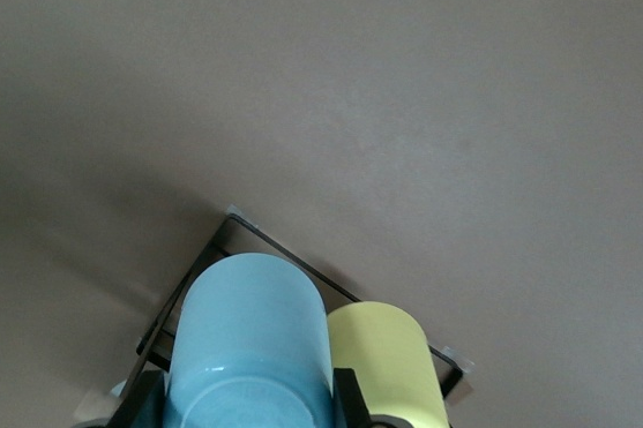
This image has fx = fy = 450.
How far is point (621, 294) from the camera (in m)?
0.36
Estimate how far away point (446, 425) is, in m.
0.22
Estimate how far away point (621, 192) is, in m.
0.35
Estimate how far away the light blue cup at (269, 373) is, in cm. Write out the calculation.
Physical size ≈ 5.3 cm
Opposite edges: (170, 373), (330, 373)
Size in the image = 330 - 170 = 160 px
Depth = focal length * physical size / size in the image = 450 * 5.3 / 160 = 14.9 cm
